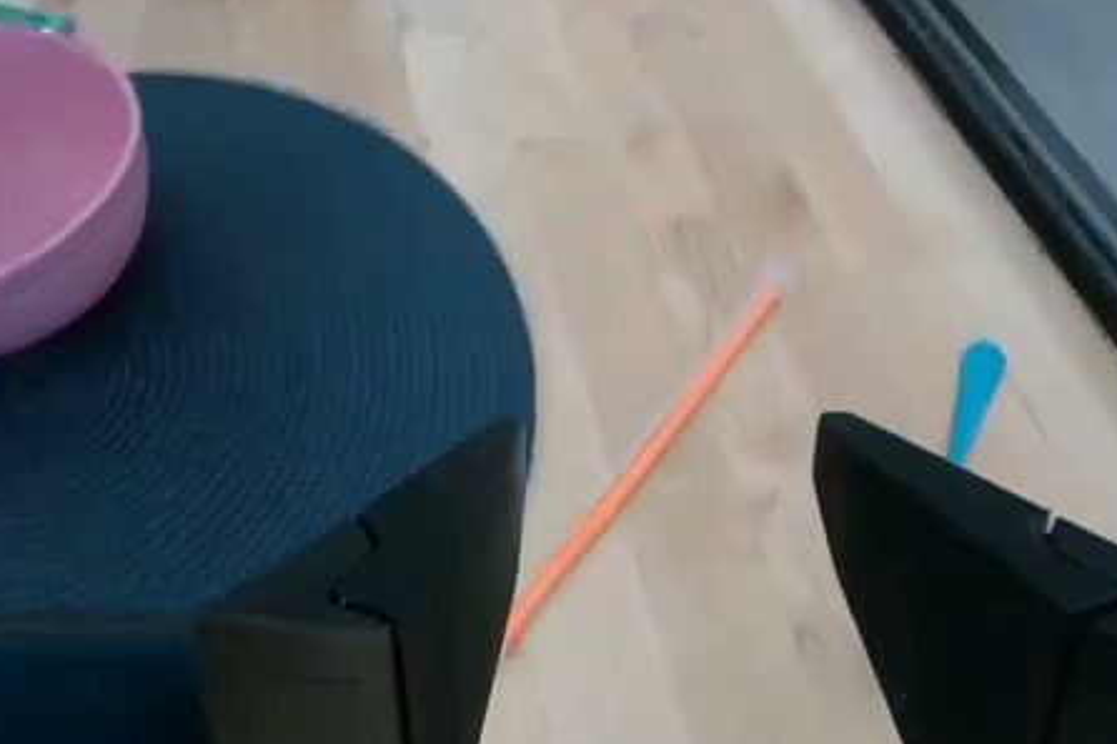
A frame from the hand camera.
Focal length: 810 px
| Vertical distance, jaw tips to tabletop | 7.7 inches |
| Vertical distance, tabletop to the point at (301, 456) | 0.0 inches |
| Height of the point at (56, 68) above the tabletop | 2.6 inches |
